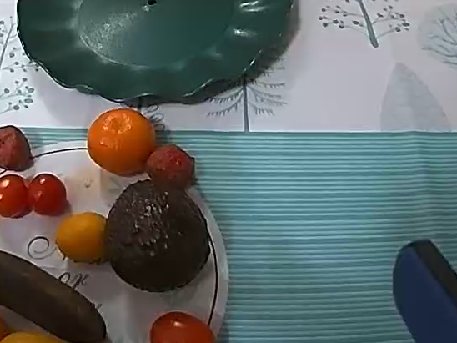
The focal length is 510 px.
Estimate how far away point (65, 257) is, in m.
0.311
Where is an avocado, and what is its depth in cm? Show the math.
Location: (158, 241)
Edge pixels: (106, 223), (209, 254)
Size in the image = √((209 − 106)² + (254 − 223)²) = 108 px
Actual size ≈ 6.0 cm
Depth = focal length × actual size / size in the image = 510 × 6.0 / 108 = 28.3 cm
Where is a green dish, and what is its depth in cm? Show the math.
Location: (163, 8)
Edge pixels: (16, 11), (291, 3)
Size in the image = √((291 − 16)² + (11 − 3)²) = 275 px
Actual size ≈ 23.8 cm
Depth = focal length × actual size / size in the image = 510 × 23.8 / 275 = 44.1 cm
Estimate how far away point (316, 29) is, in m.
0.427
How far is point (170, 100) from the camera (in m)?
0.387
